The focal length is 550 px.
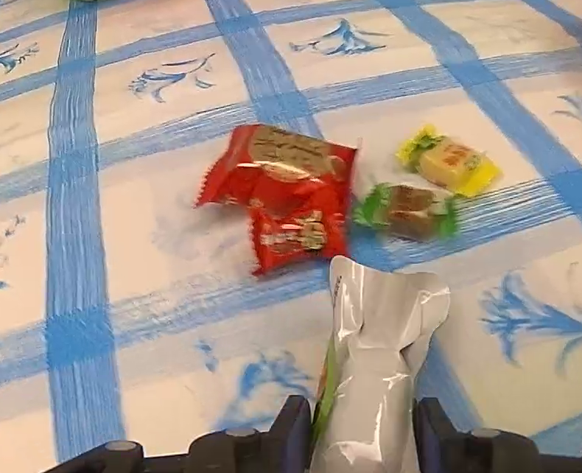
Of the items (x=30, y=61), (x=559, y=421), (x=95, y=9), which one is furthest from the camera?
(x=95, y=9)

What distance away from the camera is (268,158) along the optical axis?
0.227 metres

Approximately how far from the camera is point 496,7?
0.377 meters

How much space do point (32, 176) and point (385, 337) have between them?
216mm

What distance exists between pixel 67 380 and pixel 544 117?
0.273 m

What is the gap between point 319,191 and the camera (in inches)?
8.69

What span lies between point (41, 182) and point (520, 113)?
0.263 meters

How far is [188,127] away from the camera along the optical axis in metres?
0.289

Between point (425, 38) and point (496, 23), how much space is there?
6.5 cm

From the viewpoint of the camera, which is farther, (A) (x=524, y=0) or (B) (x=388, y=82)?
(A) (x=524, y=0)

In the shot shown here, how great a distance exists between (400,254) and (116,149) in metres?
0.160

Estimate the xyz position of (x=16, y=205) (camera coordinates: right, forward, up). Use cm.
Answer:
(-14.3, 26.1, 1.8)

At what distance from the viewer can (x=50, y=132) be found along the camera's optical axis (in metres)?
0.299

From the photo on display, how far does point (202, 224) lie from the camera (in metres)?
0.241

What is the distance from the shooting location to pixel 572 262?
0.213m

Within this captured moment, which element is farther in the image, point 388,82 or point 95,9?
point 95,9

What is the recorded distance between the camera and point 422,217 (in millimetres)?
218

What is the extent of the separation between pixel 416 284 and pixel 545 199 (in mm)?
115

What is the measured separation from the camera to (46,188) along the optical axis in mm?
267

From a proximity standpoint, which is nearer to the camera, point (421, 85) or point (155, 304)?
point (155, 304)

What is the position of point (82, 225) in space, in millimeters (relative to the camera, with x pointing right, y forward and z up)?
(-99, 248, 7)

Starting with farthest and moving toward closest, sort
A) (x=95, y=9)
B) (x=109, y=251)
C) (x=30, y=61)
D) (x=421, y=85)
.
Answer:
1. (x=95, y=9)
2. (x=30, y=61)
3. (x=421, y=85)
4. (x=109, y=251)

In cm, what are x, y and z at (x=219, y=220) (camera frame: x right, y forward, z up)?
(-3.2, 24.3, 0.7)
